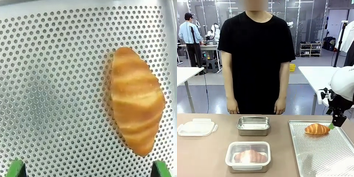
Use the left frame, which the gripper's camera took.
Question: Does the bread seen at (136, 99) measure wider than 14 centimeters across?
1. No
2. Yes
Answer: 1

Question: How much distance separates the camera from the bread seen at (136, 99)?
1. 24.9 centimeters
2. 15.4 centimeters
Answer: 1

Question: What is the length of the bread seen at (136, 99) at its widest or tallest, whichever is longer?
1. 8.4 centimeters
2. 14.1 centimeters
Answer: 2

